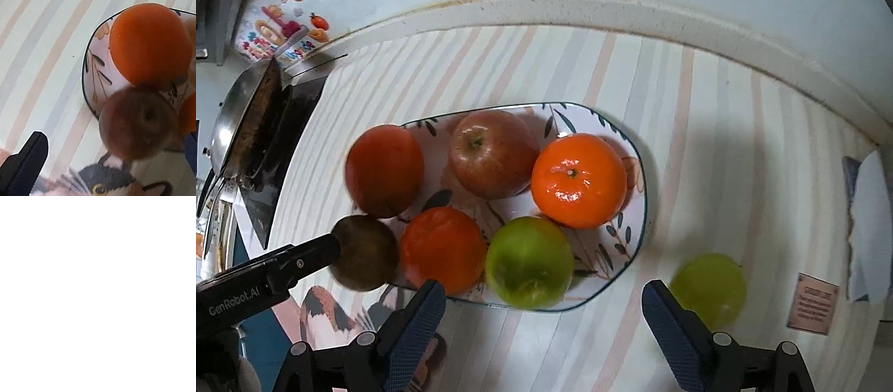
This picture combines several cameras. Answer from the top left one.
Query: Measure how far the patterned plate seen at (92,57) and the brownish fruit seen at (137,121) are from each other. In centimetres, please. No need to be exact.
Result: 9 cm
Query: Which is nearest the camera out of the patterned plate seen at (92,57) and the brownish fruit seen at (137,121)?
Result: the brownish fruit
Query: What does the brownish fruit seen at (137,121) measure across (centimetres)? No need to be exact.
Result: 6 cm
